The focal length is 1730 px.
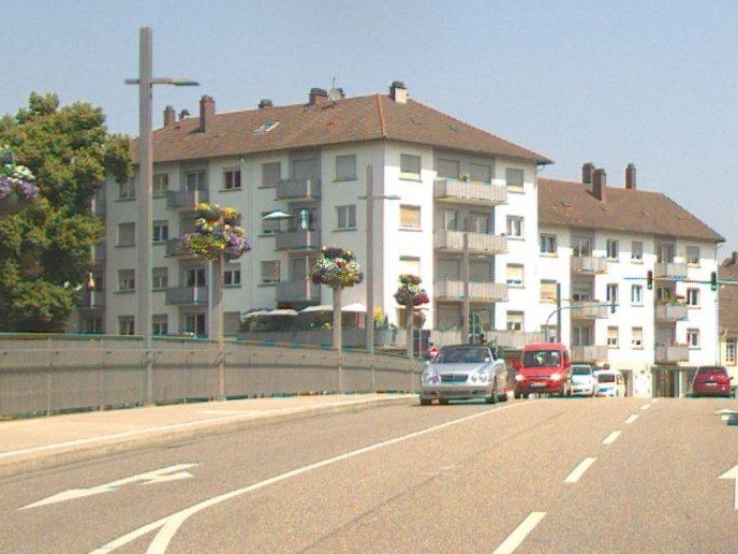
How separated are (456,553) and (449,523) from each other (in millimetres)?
1877

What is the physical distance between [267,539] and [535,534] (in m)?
1.92

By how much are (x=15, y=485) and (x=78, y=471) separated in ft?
6.20

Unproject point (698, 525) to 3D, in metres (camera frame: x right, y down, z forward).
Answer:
(2.49, 1.81, 13.01)

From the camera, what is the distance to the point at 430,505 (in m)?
14.8

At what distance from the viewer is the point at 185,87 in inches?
1360

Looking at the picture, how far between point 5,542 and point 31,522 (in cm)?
145

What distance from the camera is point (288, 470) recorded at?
62.9ft

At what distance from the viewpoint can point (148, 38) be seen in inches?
1372

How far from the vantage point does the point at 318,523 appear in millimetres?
13582

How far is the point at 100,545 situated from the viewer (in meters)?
12.8

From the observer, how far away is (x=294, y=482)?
17606 millimetres

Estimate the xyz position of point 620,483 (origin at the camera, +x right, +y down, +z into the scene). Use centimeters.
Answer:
(245, 193, 1679)

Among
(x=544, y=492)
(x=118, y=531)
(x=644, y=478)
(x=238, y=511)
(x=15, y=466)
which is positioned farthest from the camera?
(x=15, y=466)

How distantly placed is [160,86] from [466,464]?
1722cm

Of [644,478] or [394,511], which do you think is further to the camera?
[644,478]

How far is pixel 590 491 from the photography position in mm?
15813

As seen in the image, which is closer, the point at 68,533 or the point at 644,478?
the point at 68,533

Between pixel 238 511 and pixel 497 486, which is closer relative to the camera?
pixel 238 511

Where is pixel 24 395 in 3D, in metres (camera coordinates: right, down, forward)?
(-5.36, 1.79, 28.53)

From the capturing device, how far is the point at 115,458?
22.5 meters

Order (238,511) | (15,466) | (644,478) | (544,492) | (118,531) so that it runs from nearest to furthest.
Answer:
(118,531), (238,511), (544,492), (644,478), (15,466)

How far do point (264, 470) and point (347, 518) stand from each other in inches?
205
